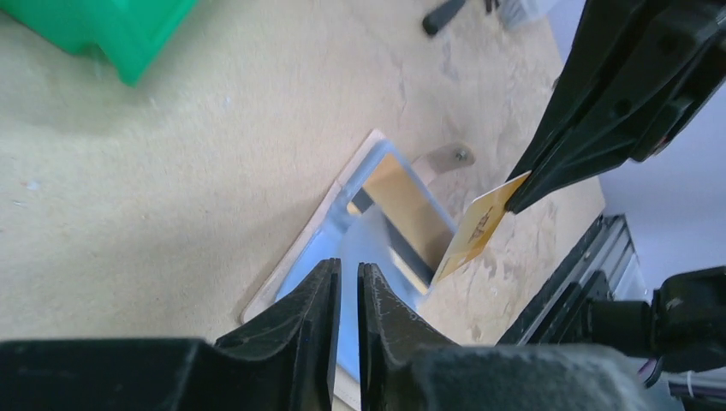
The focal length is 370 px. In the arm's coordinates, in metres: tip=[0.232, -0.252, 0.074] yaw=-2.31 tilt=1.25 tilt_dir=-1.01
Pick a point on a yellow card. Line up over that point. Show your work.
Yellow card: at (484, 213)
Going straight down, the gripper lands at: (275, 282)
Gap right in the picture: about 0.099 m
Gap up in the picture: about 0.043 m
Picture right, in the arm's axes = (cos(yaw), sin(yaw)) = (cos(-2.31), sin(-2.31)) = (-0.674, -0.739)
Picture up, in the arm's axes = (-sin(yaw), cos(yaw)) = (0.739, -0.674)
Move = gap right * picture right + gap up * picture up = 0.099 * (-0.674, -0.739) + 0.043 * (0.739, -0.674) = (-0.035, -0.102) m
Target = tip + move = (0.232, -0.252) + (-0.035, -0.102) = (0.197, -0.354) m
Distance to move = sqrt((-0.035)^2 + (-0.102)^2) = 0.108 m
Lined up already (within 0.02 m)? 0.108 >= 0.02, so no
